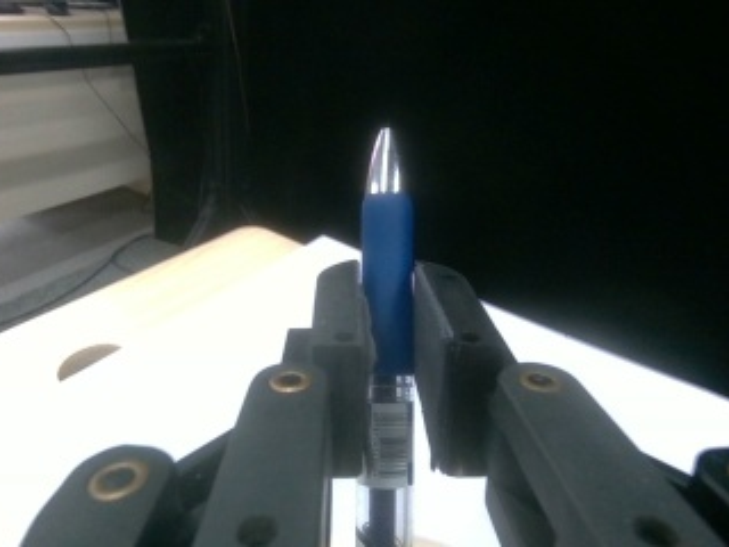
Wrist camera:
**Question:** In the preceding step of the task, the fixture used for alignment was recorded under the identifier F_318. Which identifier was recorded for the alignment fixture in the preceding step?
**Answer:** The alignment fixture was recorded under the identifier F_318.

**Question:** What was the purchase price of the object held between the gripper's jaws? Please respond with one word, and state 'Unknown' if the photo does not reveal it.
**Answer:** Unknown

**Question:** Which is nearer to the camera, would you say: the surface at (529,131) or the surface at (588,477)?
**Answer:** In the comparison between the surface at (529,131) and the surface at (588,477), the closer to the camera is the surface at (588,477).

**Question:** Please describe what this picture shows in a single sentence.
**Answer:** A dark robotic gripper holds a blue pen with a shiny metallic tip upright above a brightly lit white surface, against a mostly black background.

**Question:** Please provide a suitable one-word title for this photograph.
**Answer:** Grasp

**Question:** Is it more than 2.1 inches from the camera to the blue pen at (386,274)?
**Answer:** Yes

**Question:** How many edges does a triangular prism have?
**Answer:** A triangular prism has nine edges.

